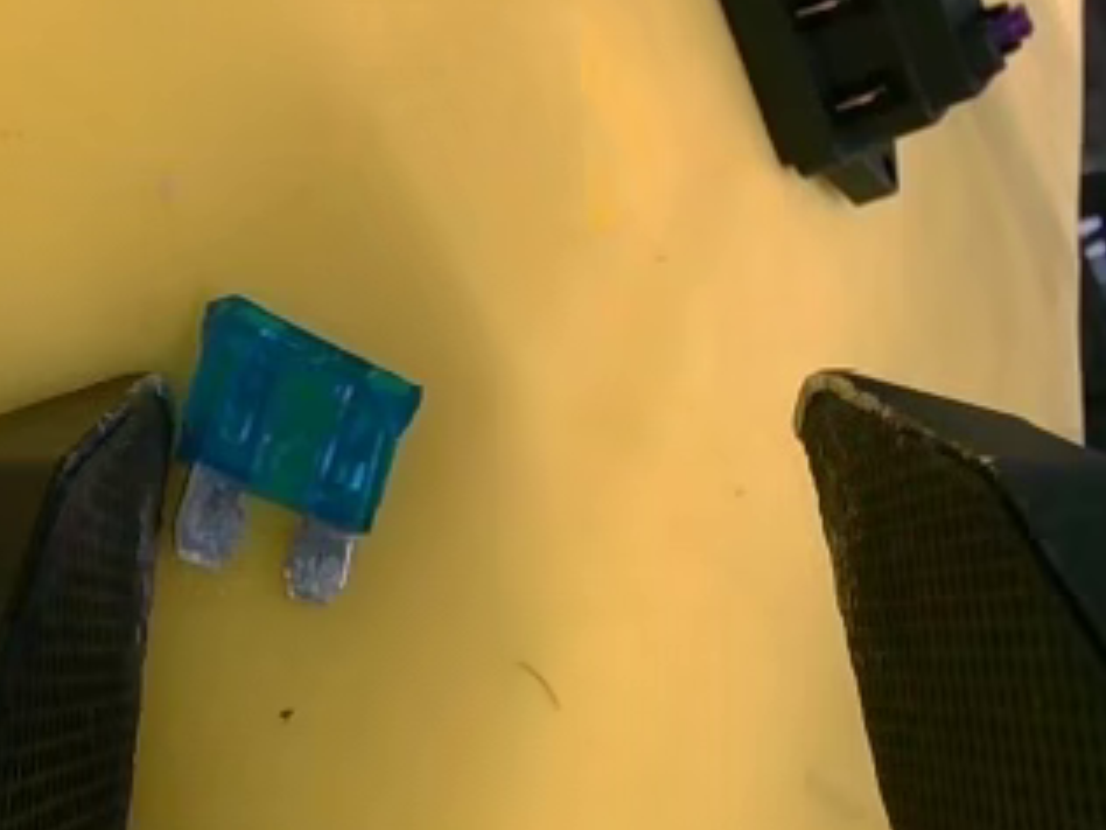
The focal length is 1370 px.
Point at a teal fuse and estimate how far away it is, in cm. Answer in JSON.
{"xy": [299, 422], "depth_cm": 10.4}
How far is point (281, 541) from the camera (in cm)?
10.8
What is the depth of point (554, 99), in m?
0.159
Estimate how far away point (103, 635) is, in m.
0.074
